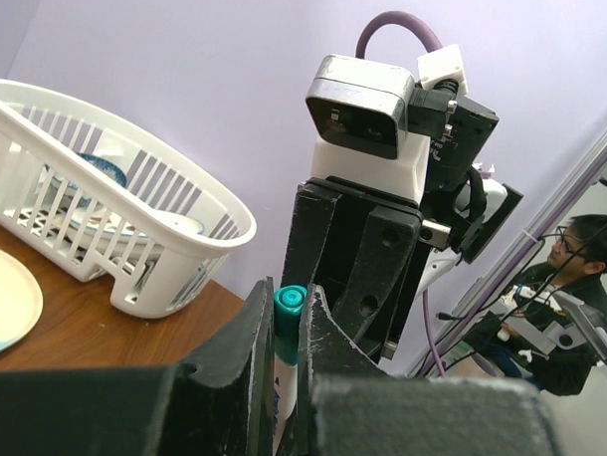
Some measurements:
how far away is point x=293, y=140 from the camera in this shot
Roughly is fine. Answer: ~76 centimeters
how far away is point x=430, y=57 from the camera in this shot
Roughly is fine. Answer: ~17 centimeters
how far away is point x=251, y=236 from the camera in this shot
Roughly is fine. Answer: ~60 centimeters
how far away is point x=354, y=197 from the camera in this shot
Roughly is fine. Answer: ~19 centimeters
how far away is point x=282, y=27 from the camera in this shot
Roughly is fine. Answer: ~72 centimeters
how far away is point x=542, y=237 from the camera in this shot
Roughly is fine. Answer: ~72 centimeters
